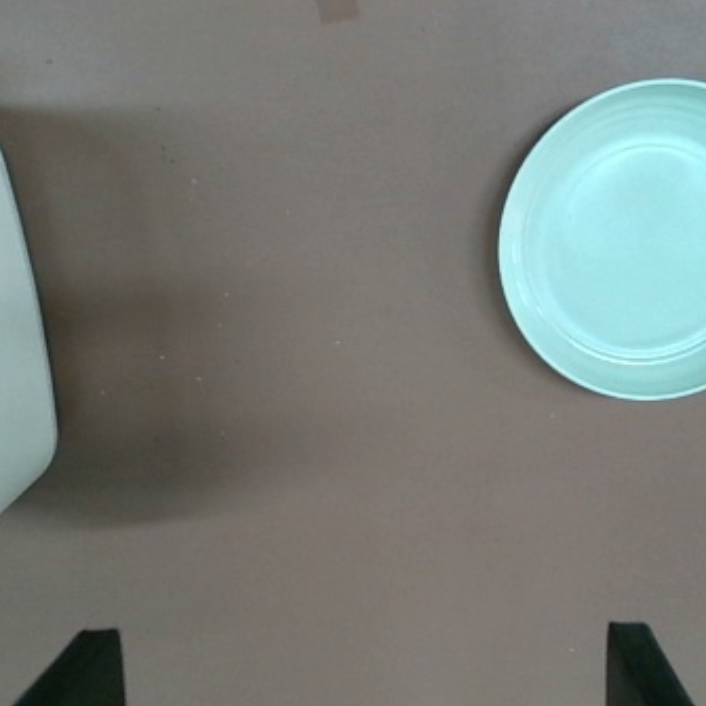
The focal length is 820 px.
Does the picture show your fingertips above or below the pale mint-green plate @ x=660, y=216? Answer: below
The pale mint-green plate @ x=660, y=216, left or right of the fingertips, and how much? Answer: 161 millimeters to the right
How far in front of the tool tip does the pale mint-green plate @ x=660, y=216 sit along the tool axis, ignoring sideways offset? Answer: ~363 millimeters
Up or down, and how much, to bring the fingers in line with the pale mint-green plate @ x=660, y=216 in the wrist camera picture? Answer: 107 millimeters up
